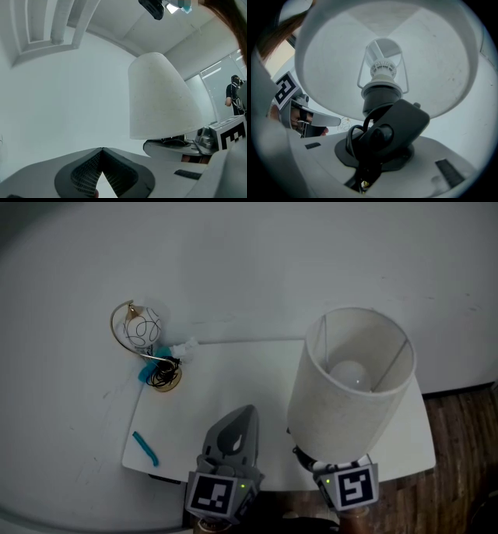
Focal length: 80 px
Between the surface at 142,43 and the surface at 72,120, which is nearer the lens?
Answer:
the surface at 72,120
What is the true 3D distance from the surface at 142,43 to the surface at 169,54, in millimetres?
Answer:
about 1157 mm
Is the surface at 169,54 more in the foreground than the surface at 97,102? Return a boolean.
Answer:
false
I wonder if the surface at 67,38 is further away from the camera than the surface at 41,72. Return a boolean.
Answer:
true
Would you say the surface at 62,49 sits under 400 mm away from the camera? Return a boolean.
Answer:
false
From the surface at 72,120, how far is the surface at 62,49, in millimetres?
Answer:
about 707 mm
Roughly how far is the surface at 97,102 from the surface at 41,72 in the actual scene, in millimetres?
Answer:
about 521 mm
